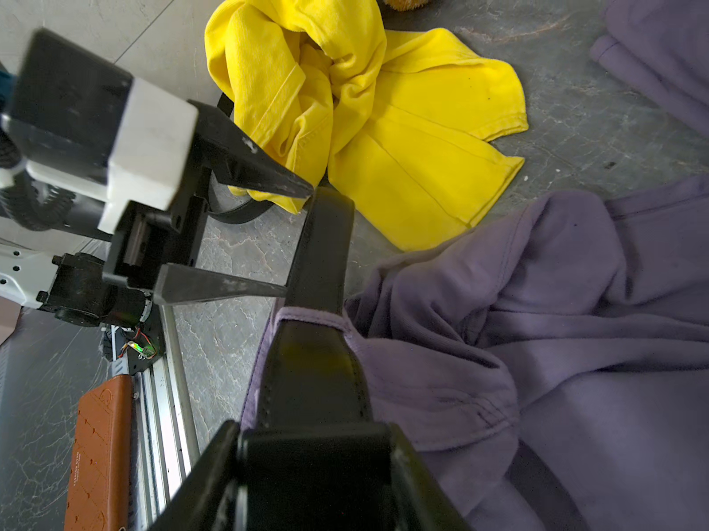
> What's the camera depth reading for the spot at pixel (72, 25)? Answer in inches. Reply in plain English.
Maybe 16.3 in.
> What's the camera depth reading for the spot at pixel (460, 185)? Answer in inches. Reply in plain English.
Maybe 13.7 in.
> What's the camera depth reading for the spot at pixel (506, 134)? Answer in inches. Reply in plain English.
Maybe 14.2 in.
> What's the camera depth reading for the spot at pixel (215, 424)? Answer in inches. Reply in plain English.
Maybe 13.8 in.
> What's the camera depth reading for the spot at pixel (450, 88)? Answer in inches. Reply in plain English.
Maybe 15.8 in.
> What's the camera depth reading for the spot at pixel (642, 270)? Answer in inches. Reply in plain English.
Maybe 10.4 in.
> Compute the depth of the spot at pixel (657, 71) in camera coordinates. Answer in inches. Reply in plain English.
I'd say 12.5 in.
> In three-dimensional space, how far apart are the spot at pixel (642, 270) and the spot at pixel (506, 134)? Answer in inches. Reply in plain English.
It's about 7.0 in.
